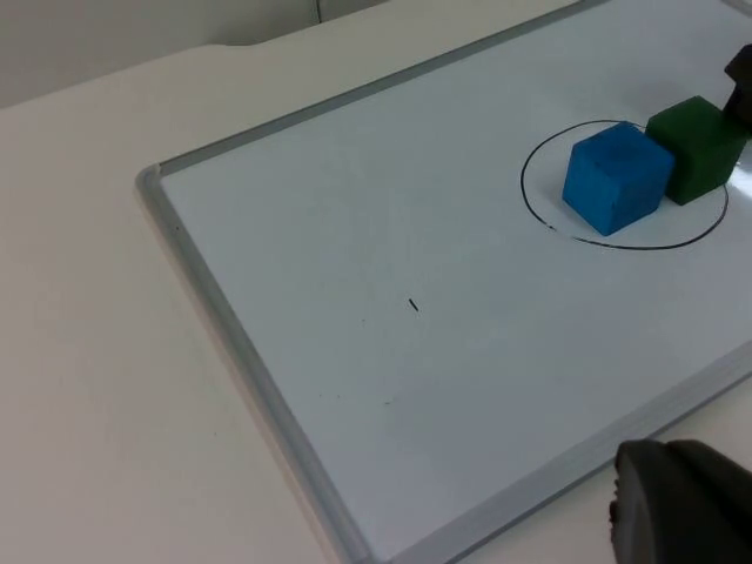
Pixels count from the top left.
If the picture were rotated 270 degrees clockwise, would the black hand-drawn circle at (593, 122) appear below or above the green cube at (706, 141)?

below

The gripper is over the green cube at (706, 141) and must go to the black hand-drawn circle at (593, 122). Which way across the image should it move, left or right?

left

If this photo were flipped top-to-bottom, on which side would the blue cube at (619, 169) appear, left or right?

right

